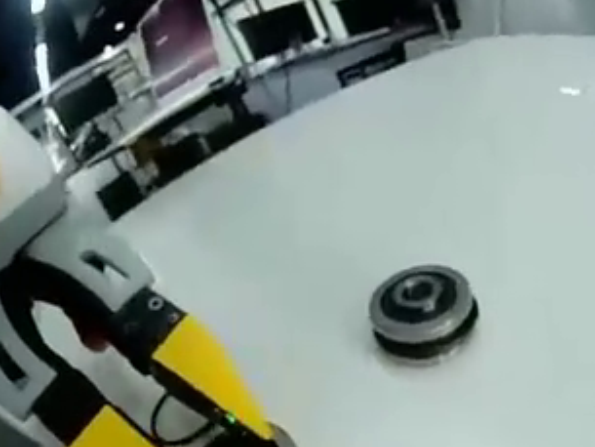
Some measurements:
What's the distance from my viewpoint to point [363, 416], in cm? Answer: About 13.6 centimetres.
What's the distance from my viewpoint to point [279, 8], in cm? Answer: About 254.9 centimetres.
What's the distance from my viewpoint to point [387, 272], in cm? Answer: About 20.8 centimetres.
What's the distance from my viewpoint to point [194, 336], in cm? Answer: About 12.9 centimetres.
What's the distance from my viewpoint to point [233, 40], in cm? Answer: About 458.5 centimetres.
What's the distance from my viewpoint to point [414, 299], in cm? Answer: About 15.1 centimetres.
